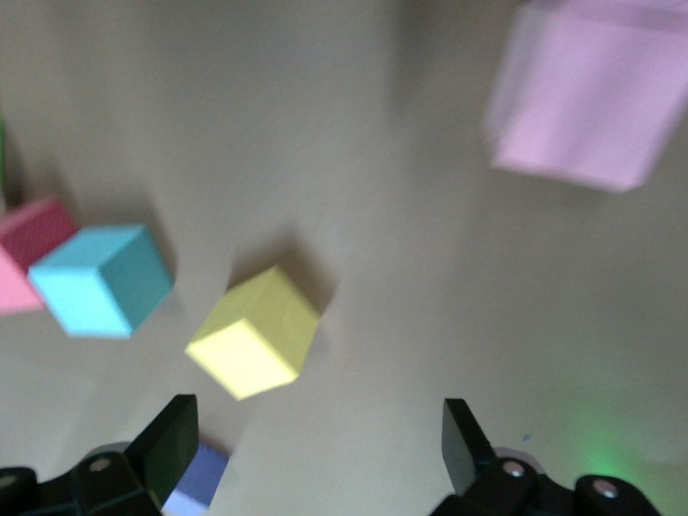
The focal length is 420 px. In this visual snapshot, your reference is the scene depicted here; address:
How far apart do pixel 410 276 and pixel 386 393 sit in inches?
5.37

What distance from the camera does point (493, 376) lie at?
13.40 inches

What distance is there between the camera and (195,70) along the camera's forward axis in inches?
9.61

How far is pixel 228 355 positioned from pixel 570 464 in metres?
0.33

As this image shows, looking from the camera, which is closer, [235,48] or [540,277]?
[235,48]

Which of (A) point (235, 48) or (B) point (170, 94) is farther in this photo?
(B) point (170, 94)

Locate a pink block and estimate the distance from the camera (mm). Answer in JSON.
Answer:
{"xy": [586, 91], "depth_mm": 158}

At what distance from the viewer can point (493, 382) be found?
13.56 inches

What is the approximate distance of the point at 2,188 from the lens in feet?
1.08

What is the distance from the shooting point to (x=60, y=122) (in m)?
0.28

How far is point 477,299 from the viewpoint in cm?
29.9

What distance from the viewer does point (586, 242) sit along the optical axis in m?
0.26

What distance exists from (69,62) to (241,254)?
6.36 inches

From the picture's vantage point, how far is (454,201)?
0.26m

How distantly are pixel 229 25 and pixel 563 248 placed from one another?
23.8cm

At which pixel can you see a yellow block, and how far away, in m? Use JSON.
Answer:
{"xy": [255, 333], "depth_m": 0.273}

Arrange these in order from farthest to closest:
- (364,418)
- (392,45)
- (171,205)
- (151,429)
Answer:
(364,418)
(171,205)
(392,45)
(151,429)

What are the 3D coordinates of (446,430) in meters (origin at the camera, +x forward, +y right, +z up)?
(0.145, 0.035, -0.059)

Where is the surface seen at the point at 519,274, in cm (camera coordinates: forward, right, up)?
(28.0, 11.6, -0.8)
